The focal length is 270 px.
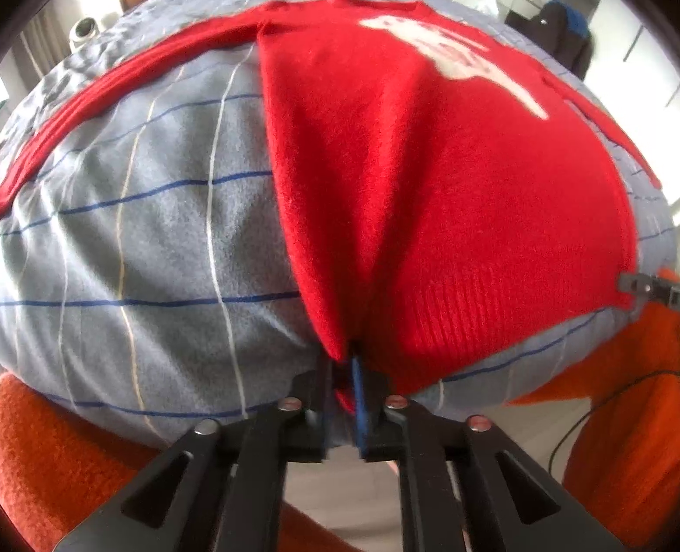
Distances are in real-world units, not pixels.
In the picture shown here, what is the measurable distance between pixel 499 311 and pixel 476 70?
18.7cm

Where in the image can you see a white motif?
[451, 59]

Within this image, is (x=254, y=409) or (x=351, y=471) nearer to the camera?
(x=254, y=409)

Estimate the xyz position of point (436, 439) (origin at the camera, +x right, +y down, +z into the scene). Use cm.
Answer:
(2.6, 4.4, 5.9)

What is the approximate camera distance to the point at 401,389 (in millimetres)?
103

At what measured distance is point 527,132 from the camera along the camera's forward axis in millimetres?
123

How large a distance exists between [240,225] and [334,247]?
3.6 cm

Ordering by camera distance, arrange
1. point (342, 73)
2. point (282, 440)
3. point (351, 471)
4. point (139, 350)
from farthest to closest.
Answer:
point (351, 471)
point (342, 73)
point (139, 350)
point (282, 440)

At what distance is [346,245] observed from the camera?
0.335 feet

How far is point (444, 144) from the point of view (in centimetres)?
11.0

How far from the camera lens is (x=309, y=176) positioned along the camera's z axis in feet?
0.333

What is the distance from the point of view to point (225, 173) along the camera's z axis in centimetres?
9.7

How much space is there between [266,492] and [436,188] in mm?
120

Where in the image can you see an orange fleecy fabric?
[55, 447]

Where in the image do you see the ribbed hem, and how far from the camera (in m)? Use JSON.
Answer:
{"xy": [507, 311], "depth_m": 0.102}

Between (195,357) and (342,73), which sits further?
(342,73)

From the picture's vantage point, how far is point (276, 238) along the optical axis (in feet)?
0.316

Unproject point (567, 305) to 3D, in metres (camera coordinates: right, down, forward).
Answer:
(0.125, 0.015, 0.108)

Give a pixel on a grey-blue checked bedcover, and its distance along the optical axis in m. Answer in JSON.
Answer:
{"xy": [136, 237], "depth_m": 0.087}

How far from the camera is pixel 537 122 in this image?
5.07 inches

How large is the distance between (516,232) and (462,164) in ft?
0.136

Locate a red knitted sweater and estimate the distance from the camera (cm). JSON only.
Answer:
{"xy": [451, 189], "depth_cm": 10.6}
